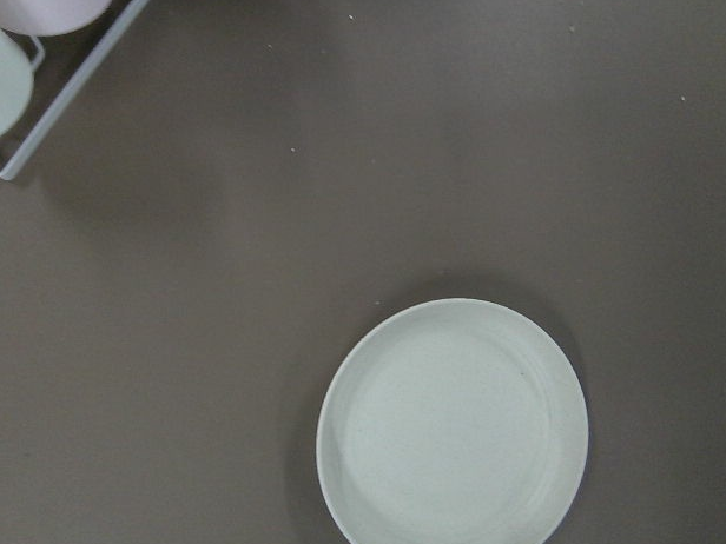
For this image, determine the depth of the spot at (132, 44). I'd say 37.4 centimeters.
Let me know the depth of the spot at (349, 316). It's 39.8 centimeters away.
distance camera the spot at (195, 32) The spot at (195, 32) sits about 38.3 centimeters away.
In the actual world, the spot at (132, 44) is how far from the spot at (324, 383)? About 27.1 centimeters apart.
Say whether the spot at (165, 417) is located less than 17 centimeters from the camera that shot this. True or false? False.
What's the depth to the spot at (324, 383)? Depth: 39.3 centimeters.
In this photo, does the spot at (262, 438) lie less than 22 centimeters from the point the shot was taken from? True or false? False.
